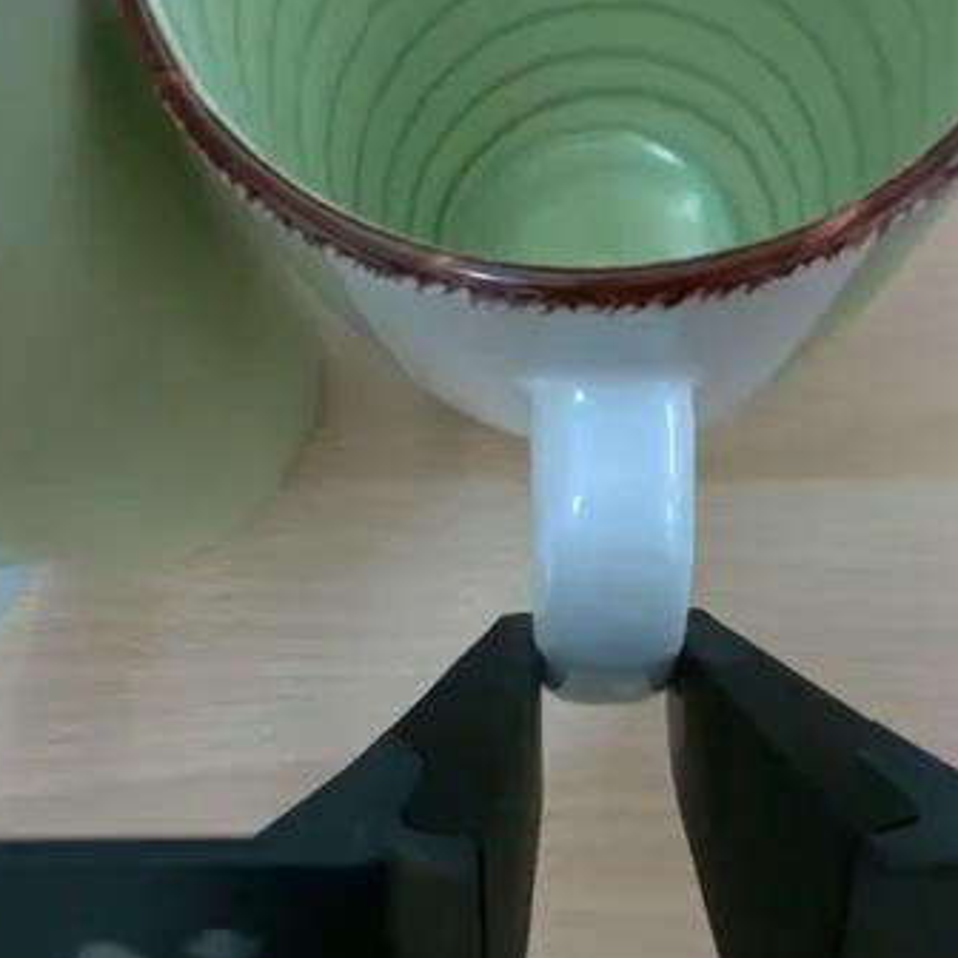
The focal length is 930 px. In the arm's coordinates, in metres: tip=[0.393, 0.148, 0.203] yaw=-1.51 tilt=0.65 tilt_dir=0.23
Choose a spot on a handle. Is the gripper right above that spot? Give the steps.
Handle: pixel (608, 423)
Where the gripper would land: (599, 656)
Gap right in the image: about 0.003 m
Gap up in the image: about 0.017 m
Image right, in the arm's axes = (cos(yaw), sin(yaw)) = (cos(-1.51), sin(-1.51)) = (0.061, -0.998)
Image up, in the arm's axes = (-sin(yaw), cos(yaw)) = (0.998, 0.061)
Move = gap right * image right + gap up * image up = 0.003 * (0.061, -0.998) + 0.017 * (0.998, 0.061) = (0.017, -0.002) m
Goal = tip + move = (0.393, 0.148) + (0.017, -0.002) = (0.410, 0.146) m
Length of the move = sqrt(0.017^2 + (-0.002)^2) = 0.017 m
Lined up (within 0.02 m)? 0.017 < 0.02, so yes
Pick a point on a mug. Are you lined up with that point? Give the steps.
Mug: pixel (608, 169)
Where the gripper would land: (599, 656)
Gap right in the image: about 0.004 m
Gap up in the image: about 0.081 m
Image right, in the arm's axes = (cos(yaw), sin(yaw)) = (cos(-1.51), sin(-1.51)) = (0.061, -0.998)
Image up, in the arm's axes = (-sin(yaw), cos(yaw)) = (0.998, 0.061)
Move = gap right * image right + gap up * image up = 0.004 * (0.061, -0.998) + 0.081 * (0.998, 0.061) = (0.081, 0.001) m
Goal = tip + move = (0.393, 0.148) + (0.081, 0.001) = (0.474, 0.149) m
Length of the move = sqrt(0.081^2 + 0.001^2) = 0.081 m
Lined up (within 0.02 m)? 0.081 >= 0.02, so no
